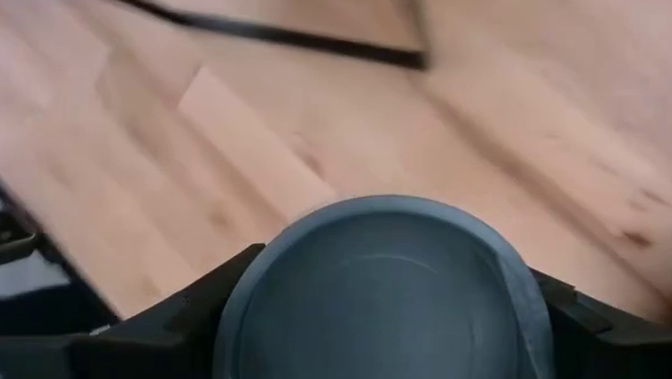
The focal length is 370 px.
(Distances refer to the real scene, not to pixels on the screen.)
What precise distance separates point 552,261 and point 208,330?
225 mm

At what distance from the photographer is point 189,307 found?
0.067 m

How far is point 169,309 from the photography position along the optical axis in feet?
0.216

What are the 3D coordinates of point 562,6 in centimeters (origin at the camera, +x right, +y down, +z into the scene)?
(12.6, -10.2, 20.7)

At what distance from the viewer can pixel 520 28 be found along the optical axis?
0.215 m

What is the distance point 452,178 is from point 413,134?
0.038m

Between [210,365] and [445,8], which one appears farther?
[445,8]

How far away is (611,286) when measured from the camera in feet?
0.716

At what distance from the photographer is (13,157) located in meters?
0.363

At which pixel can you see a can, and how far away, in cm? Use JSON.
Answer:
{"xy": [383, 301], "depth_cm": 9.4}

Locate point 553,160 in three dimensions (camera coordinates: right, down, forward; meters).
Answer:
(0.129, -0.017, 0.219)

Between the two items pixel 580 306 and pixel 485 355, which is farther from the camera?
pixel 485 355

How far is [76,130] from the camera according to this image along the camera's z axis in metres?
0.332

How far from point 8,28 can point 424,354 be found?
1.478ft

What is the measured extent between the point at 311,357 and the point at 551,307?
0.056 m

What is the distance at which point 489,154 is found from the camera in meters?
0.229

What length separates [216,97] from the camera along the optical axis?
282 millimetres

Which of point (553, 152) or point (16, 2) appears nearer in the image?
point (553, 152)
